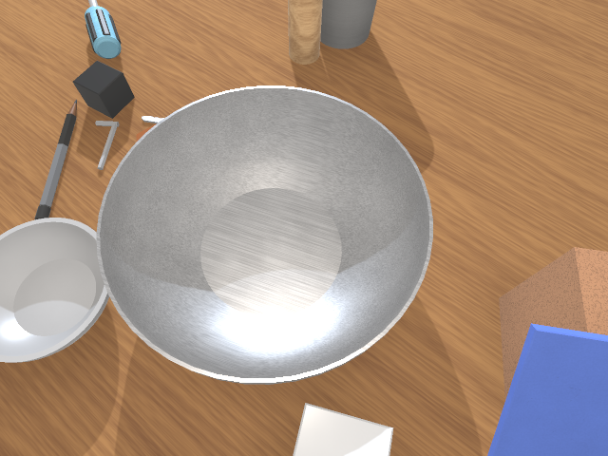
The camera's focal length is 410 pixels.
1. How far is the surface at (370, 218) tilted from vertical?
approx. 54°
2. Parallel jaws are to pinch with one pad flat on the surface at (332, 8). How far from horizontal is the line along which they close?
approx. 3°
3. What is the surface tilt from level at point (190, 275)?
approx. 28°
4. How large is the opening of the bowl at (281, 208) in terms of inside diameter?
approx. 20.3 cm
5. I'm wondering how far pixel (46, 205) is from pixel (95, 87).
approx. 10.9 cm
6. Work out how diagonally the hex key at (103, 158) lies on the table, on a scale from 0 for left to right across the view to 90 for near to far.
approx. 87°
